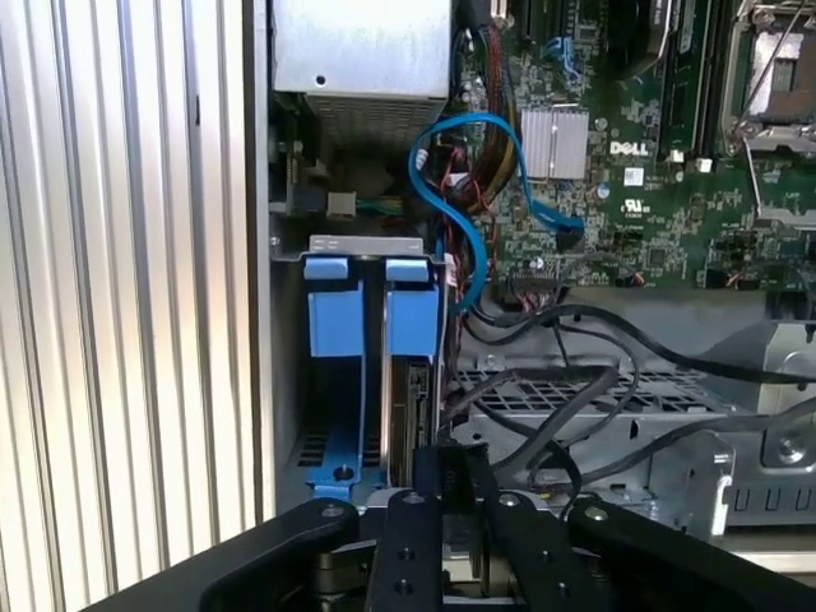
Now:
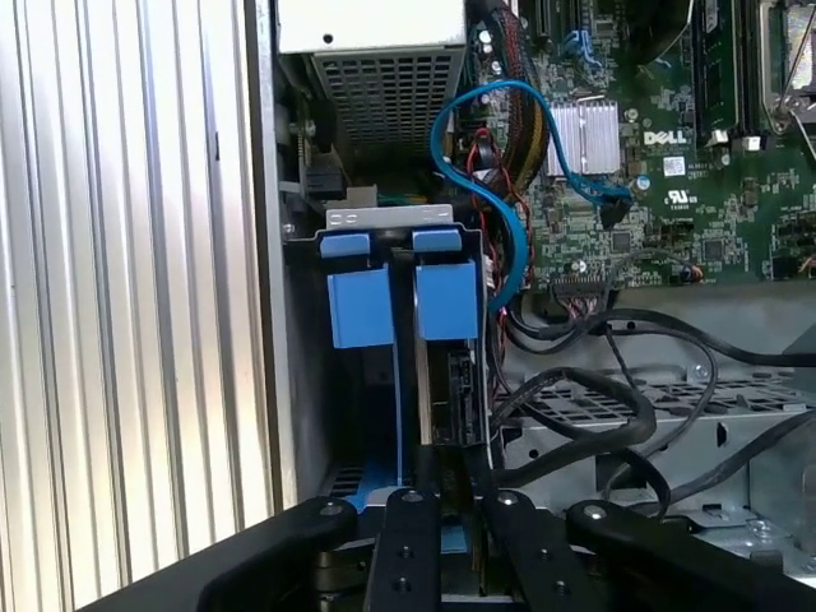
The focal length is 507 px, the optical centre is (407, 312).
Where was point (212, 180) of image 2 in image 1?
[192, 145]
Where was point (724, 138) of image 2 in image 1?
[680, 158]
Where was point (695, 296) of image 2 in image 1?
[636, 296]
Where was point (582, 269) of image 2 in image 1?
[539, 266]
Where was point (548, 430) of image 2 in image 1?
[493, 421]
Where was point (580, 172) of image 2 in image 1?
[547, 177]
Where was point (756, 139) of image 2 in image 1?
[708, 162]
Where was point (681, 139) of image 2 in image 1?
[643, 151]
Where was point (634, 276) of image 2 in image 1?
[584, 275]
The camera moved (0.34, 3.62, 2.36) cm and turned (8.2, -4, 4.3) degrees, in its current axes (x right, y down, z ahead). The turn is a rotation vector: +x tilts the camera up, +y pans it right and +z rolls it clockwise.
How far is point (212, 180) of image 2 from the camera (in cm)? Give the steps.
Match in image 1: (192, 145)
Lens distortion: small
Corrected for the turn = (192, 145) rotated by (-8.2, 4, -4.3) degrees = (230, 240)
Parallax in y = 240 - 180 = 60 px
Pixels from centre = 240 - 312 = -72 px
Depth = (focal length * move down - pixels from centre * move ahead) / parallax = (507 * 3.62 - (-72) * 2.36) / 60 = (1835.34 - (-169.92)) / 60 = 2005.26 / 60 = 33.4 cm
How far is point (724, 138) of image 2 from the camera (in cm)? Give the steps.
Match in image 1: (680, 158)
Lens distortion: small
Corrected for the turn = (680, 158) rotated by (-8.2, 4, -4.3) degrees = (707, 209)
Parallax in y = 209 - 138 = 71 px
Pixels from centre = 209 - 312 = -103 px
Depth = (focal length * move down - pixels from centre * move ahead) / parallax = (507 * 3.62 - (-103) * 2.36) / 71 = (1835.34 - (-243.08)) / 71 = 2078.42 / 71 = 29.3 cm
